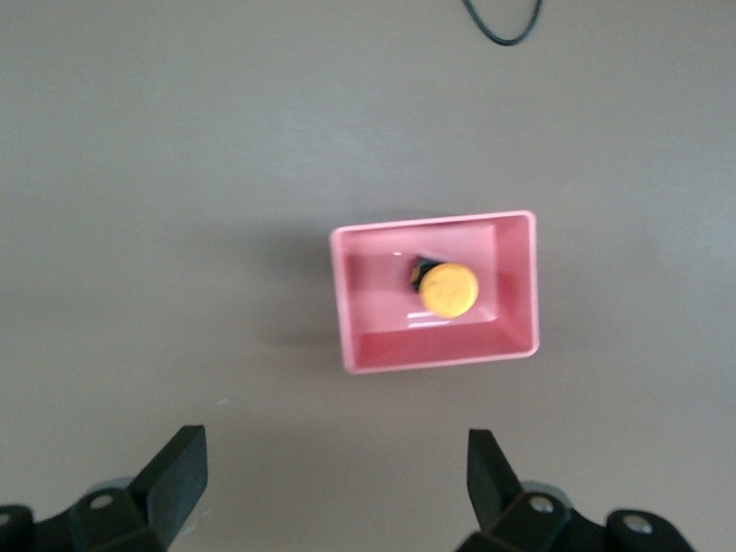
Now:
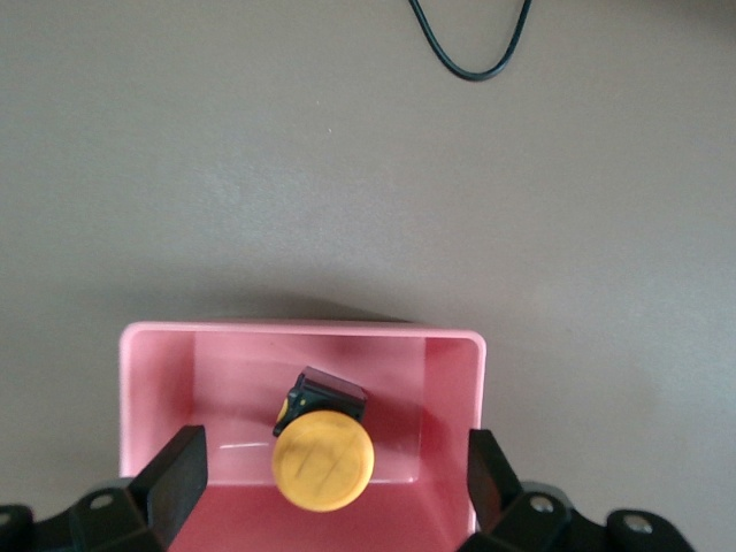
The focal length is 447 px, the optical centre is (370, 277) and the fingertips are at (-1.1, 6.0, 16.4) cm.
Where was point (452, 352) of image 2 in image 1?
[513, 227]
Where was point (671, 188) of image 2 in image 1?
[658, 101]
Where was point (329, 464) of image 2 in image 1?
[452, 290]
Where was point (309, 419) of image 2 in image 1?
[437, 268]
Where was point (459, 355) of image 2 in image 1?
[517, 228]
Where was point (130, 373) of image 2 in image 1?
[339, 256]
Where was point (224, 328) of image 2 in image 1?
[381, 225]
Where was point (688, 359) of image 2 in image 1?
[680, 221]
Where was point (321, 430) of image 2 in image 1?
[445, 272]
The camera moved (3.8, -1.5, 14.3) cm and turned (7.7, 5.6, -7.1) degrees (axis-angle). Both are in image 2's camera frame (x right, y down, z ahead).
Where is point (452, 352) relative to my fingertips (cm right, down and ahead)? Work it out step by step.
Same point in image 1: (513, 227)
Lens distortion: small
Corrected for the turn = (513, 227) rotated by (-7.7, -5.6, 7.1) degrees = (467, 303)
Shift in y = 303 − 352 = -49 px
Pixels from centre = 303 − 277 = 26 px
Depth = (focal length × move down − pixels from centre × move ahead) ÷ shift = (447 × (-1.5) − 26 × 14.3) ÷ (-49) = (-670.5 − 371.8) ÷ (-49) = -1042.3 ÷ (-49) = 21.3 cm
Right of the camera = (x − centre x) × depth ÷ focal length = (452 − 370) × 21.3 ÷ 447 = 3.9 cm
Down from the camera = (y − centre y) × depth ÷ focal length = (352 − 277) × 21.3 ÷ 447 = 3.6 cm
From the fingertips = (right, down, depth) − fingertips = (3.9, 3.6, 21.3) − (-1.1, 6.0, 16.4) = (5.0, -2.4, 4.9) cm
Between the fingers? no
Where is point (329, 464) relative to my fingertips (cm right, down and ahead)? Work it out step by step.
Same point in image 1: (452, 290)
Lens distortion: small
Corrected for the turn = (452, 290) rotated by (-7.7, -5.6, 7.1) degrees = (402, 357)
Shift in y = 357 − 464 = -107 px
Pixels from centre = 357 − 277 = 80 px
Depth = (focal length × move down − pixels from centre × move ahead) ÷ shift = (447 × (-1.5) − 80 × 14.3) ÷ (-107) = (-670.5 − 1144) ÷ (-107) = -1814.5 ÷ (-107) = 17.0 cm
Right of the camera = (x − centre x) × depth ÷ focal length = (329 − 370) × 17.0 ÷ 447 = -1.6 cm
Down from the camera = (y − centre y) × depth ÷ focal length = (464 − 277) × 17.0 ÷ 447 = 7.1 cm
From the fingertips = (right, down, depth) − fingertips = (-1.6, 7.1, 17.0) − (-1.1, 6.0, 16.4) = (-0.5, 1.1, 0.6) cm
Between the fingers? maybe
